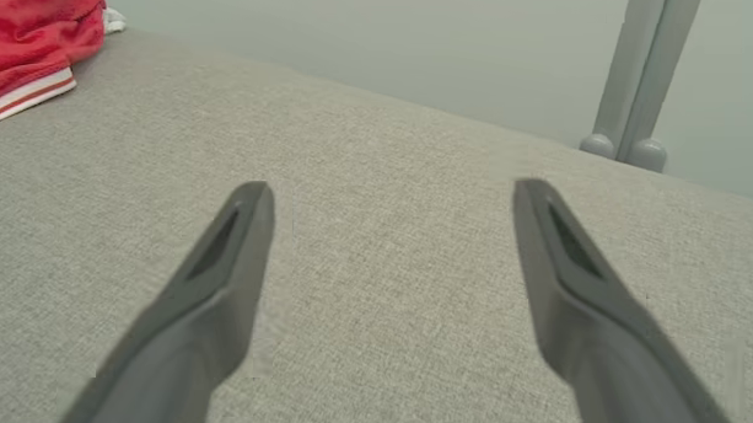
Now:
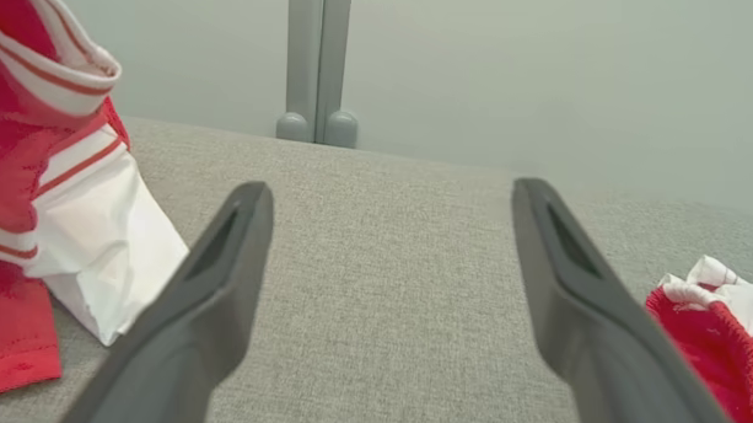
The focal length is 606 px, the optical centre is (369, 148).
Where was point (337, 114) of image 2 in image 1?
[645, 142]
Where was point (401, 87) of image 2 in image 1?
[727, 124]
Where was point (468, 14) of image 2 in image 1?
out of view
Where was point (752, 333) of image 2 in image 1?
out of view
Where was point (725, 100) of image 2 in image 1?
out of view
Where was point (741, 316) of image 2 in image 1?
out of view
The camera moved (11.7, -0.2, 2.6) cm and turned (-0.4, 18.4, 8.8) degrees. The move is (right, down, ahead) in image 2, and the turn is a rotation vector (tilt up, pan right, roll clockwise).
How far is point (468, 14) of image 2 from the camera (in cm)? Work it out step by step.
Same point in image 1: out of view, so can't triangulate
Estimated depth ~ 65.9 cm
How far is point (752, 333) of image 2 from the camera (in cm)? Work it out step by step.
Same point in image 1: out of view, so can't triangulate
Estimated depth ~ 26.0 cm
